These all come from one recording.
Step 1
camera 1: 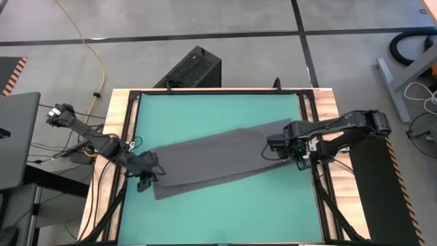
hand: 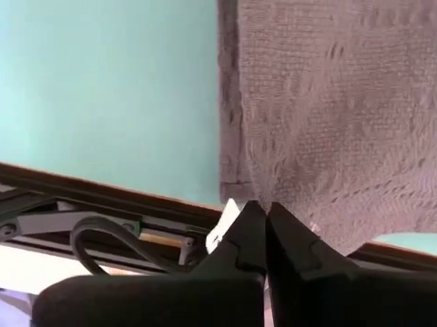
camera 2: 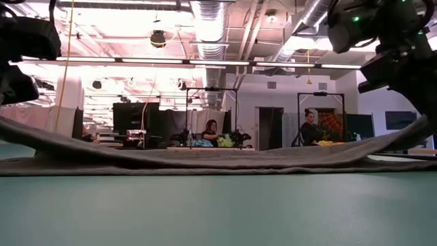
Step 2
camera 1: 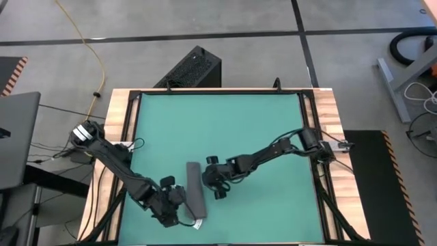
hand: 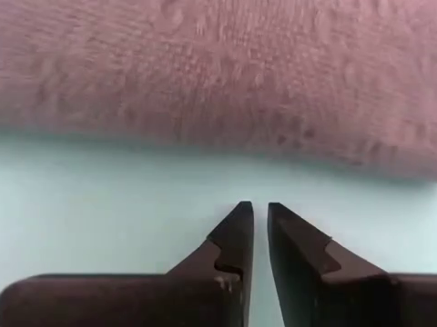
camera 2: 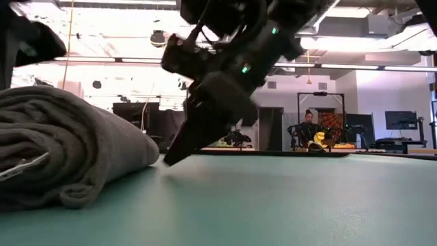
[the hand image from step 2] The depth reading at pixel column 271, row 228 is 9.5 cm.
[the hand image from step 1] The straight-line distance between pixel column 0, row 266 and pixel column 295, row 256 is 28.6 cm.
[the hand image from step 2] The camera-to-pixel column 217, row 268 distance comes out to 6.0 cm.
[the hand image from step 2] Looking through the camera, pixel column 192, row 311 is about 3.5 cm away.
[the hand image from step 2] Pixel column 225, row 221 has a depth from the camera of 8.6 cm.
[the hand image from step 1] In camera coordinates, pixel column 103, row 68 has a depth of 16.4 cm.
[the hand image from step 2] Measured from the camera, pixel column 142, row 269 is 11.5 cm away.
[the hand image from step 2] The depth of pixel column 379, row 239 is 12.6 cm.
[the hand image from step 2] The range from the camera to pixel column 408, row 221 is 12.9 cm.
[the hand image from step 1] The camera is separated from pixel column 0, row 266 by 25.5 cm.
